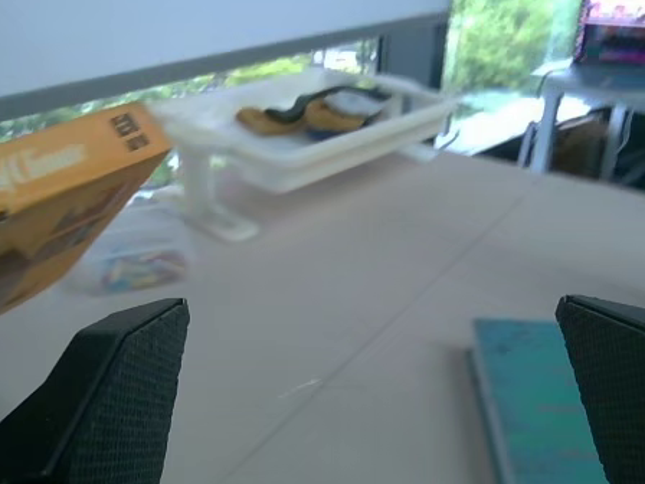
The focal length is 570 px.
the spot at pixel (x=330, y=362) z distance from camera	44 cm
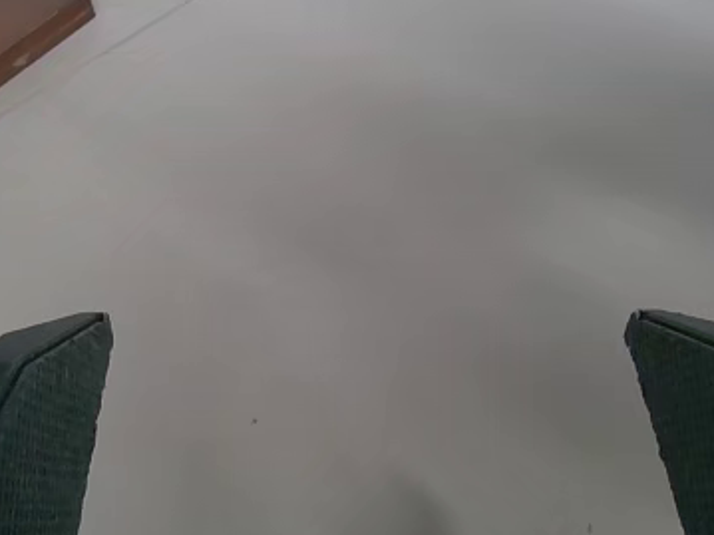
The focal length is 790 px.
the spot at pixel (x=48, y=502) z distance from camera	8 cm
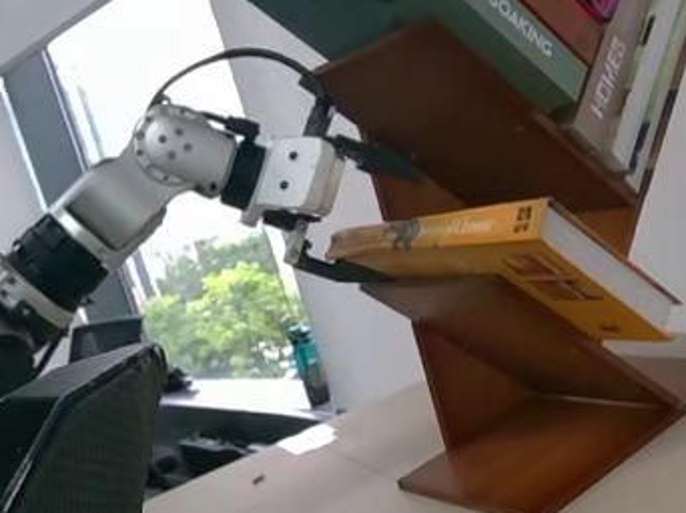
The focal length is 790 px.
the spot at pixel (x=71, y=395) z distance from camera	8 cm
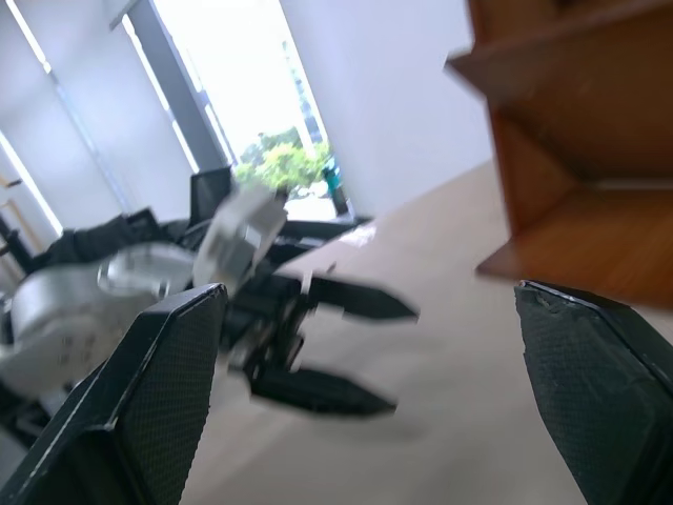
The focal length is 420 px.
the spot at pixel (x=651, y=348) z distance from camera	6 cm
